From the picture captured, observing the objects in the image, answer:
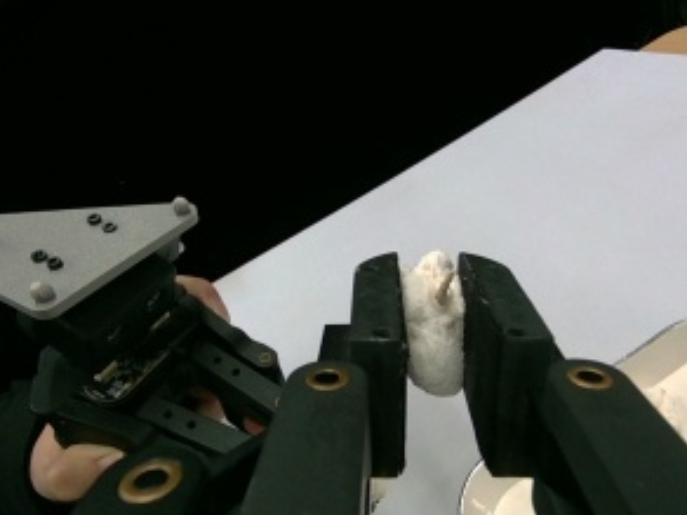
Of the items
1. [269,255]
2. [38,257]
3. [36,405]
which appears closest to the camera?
[38,257]

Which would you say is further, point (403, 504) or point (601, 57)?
point (601, 57)

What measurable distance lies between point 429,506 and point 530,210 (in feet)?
0.728

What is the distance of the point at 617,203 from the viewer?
319 mm

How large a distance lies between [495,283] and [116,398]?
0.158 m

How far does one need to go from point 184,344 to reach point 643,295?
0.738 feet

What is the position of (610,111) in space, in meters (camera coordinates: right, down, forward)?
(0.226, -0.124, 0.416)

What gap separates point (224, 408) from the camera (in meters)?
0.219

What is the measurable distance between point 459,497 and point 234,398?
0.099 metres

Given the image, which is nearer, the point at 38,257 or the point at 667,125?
the point at 38,257

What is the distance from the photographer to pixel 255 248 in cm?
113.1

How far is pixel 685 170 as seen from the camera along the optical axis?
12.27 inches

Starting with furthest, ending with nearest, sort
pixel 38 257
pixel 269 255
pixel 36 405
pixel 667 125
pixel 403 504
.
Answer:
pixel 269 255 → pixel 667 125 → pixel 403 504 → pixel 36 405 → pixel 38 257

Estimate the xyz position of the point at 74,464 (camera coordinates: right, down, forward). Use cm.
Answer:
(-10.4, 8.0, 20.4)

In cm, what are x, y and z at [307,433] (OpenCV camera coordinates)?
(-0.4, 2.0, 5.9)

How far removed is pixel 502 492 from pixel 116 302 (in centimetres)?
16.8

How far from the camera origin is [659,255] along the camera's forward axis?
26.8 cm

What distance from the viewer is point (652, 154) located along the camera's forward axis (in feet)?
1.121

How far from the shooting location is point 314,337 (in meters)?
0.365

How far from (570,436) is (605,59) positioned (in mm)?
550

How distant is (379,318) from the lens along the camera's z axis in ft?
0.270

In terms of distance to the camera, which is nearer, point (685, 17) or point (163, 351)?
point (163, 351)

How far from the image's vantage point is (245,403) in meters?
0.206
